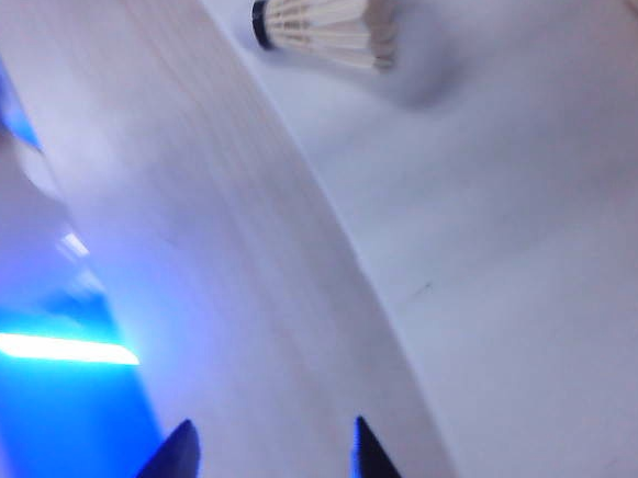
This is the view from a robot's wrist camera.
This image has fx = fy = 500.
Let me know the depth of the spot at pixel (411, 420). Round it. 29 cm
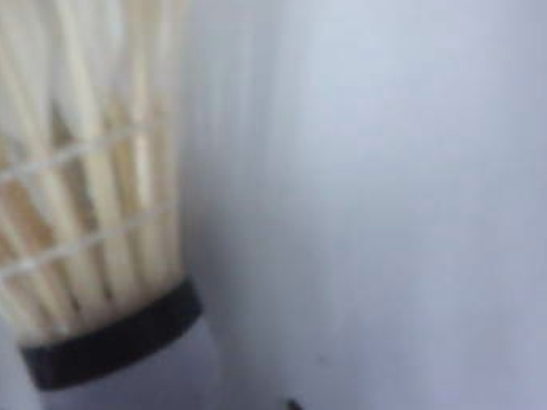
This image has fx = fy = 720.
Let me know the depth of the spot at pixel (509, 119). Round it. 13 cm
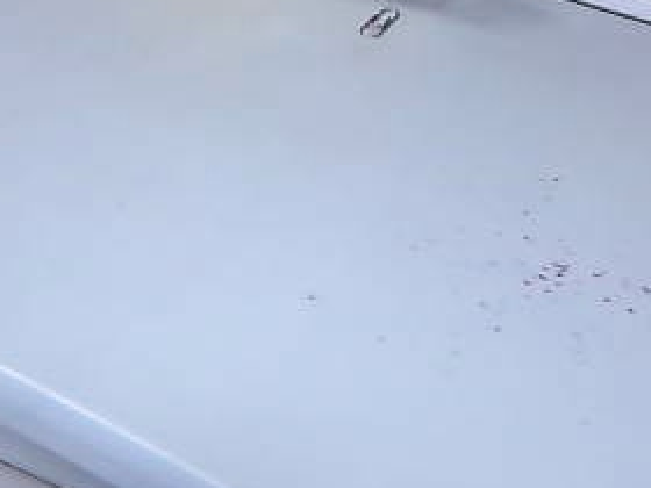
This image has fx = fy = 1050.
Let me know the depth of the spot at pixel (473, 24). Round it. 41 cm
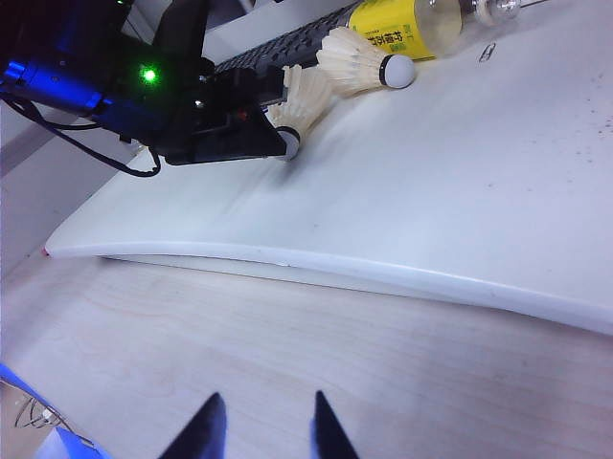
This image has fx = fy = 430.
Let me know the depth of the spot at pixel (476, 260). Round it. 20 cm
